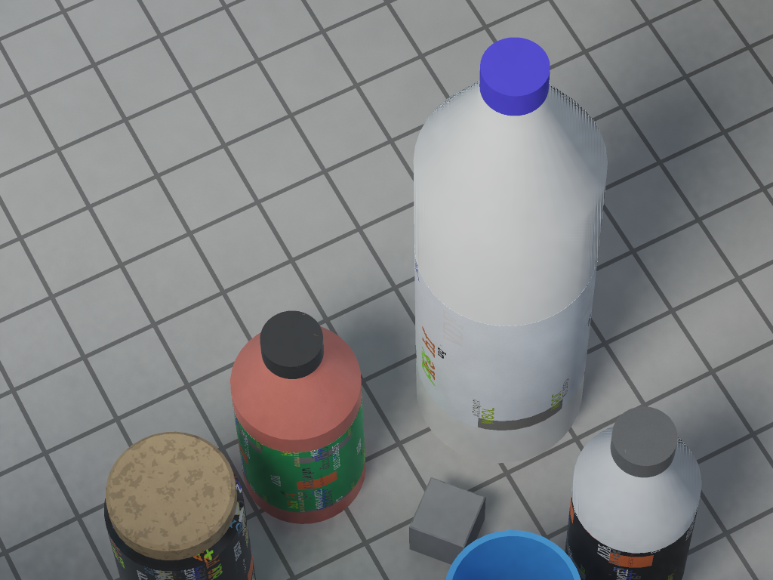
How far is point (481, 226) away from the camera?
1197 millimetres

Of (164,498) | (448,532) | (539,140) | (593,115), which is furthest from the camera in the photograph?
(593,115)

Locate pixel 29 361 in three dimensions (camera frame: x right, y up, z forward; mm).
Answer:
(-190, -38, 1437)

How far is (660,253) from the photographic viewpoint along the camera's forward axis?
146.2 cm

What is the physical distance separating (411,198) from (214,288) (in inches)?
4.74

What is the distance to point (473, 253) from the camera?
121.3 centimetres

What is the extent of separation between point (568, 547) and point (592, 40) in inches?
13.15

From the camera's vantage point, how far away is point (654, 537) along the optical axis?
1.260 m

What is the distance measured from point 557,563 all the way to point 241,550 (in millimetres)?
151

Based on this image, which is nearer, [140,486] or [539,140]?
[539,140]

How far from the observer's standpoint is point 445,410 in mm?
1373

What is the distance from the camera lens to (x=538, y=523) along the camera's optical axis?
1.388 m

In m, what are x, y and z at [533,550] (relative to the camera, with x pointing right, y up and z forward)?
(0.070, -0.123, 1.278)

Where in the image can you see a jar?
(177, 512)

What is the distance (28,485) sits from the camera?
1403 millimetres

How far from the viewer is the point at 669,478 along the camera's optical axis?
4.091ft

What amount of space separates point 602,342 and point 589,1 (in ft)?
0.718

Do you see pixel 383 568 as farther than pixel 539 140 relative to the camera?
Yes
